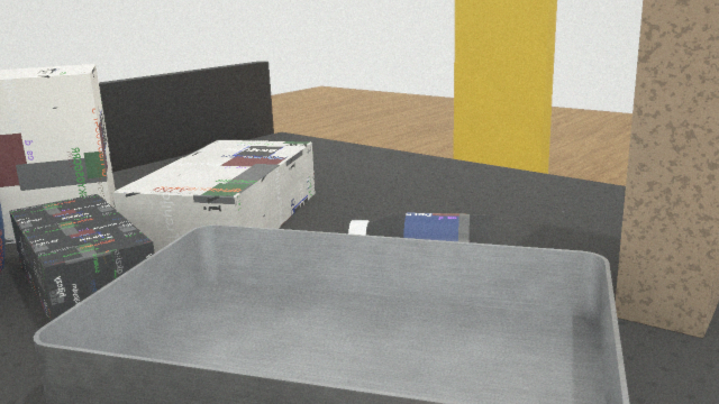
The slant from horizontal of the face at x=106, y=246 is 2°.
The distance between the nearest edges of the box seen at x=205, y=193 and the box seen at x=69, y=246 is 0.5cm.
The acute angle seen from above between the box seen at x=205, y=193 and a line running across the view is 76°.
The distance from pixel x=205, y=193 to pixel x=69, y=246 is 11.3cm.
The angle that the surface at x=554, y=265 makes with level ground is 90°.
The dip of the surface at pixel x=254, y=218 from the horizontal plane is 90°.
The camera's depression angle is 18°.
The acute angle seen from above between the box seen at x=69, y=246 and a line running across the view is 55°.
